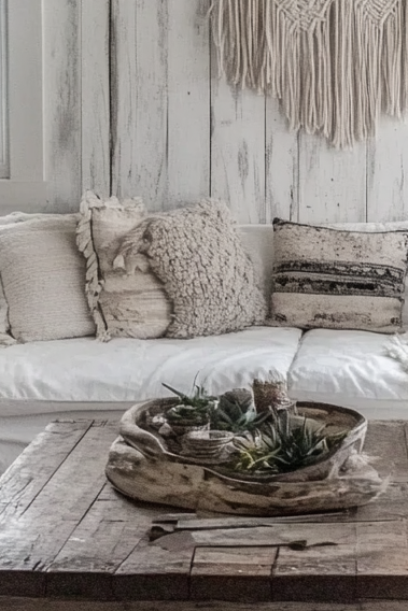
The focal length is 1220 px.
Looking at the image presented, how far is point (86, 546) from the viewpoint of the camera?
198 centimetres

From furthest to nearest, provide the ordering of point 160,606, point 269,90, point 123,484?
1. point 269,90
2. point 123,484
3. point 160,606

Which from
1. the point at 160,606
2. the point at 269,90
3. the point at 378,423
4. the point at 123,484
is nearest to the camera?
the point at 160,606

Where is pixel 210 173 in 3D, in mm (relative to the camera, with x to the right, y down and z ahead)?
(20, -437, 4055)

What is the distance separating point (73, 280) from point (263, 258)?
2.03 feet

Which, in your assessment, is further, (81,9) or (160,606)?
(81,9)

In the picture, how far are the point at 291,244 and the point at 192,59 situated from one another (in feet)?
2.39

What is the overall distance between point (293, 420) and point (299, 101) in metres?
1.91

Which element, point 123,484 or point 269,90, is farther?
point 269,90

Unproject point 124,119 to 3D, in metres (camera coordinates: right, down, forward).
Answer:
(-0.27, -0.62, 4.06)

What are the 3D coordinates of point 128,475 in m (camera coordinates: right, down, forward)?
(-0.13, 0.29, 2.20)

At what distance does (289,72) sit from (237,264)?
0.69 metres

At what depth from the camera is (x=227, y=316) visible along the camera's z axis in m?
3.63

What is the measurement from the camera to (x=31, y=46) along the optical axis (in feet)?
13.2

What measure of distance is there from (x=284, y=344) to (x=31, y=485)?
4.22ft

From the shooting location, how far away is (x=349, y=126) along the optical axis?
3.96 meters

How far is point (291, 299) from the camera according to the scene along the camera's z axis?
374 cm

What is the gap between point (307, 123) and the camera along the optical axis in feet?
13.0

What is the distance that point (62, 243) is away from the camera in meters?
3.74

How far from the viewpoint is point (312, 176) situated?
4029mm

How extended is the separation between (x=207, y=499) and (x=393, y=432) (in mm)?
643

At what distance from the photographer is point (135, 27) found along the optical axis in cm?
401

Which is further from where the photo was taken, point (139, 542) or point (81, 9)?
point (81, 9)
